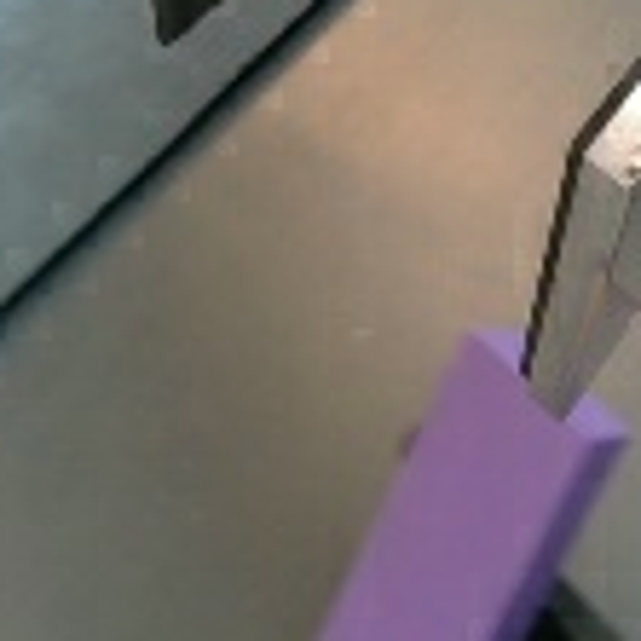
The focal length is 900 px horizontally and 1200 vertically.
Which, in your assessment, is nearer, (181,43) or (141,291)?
(141,291)

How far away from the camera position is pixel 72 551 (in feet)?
0.895

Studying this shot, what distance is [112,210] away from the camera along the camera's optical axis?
1.083 feet

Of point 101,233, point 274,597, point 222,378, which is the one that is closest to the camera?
point 274,597

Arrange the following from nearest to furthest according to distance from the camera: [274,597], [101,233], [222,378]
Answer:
[274,597] < [222,378] < [101,233]

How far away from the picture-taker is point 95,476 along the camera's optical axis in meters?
0.283

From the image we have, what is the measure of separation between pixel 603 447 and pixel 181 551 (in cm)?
13.8

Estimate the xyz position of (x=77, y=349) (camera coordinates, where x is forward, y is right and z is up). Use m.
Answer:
(0.305, -0.082, -0.007)

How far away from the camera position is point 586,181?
118 mm

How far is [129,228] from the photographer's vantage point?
1.068 ft

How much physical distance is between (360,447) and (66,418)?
97mm

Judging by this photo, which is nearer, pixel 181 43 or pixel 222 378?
pixel 222 378

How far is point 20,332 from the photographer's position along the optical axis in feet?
1.021

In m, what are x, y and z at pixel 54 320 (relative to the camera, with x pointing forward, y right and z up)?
(0.312, -0.092, 0.000)

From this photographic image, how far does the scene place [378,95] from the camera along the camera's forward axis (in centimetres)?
34.0

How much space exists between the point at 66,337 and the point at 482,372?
17.7 cm

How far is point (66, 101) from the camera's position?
12.52 inches

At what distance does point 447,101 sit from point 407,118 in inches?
0.62

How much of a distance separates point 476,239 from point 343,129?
62mm

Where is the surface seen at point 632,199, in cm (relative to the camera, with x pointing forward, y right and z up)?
(11.3, 3.9, 1.1)

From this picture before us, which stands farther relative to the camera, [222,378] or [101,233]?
[101,233]

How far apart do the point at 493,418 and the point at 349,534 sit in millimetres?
99

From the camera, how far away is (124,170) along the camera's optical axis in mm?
326
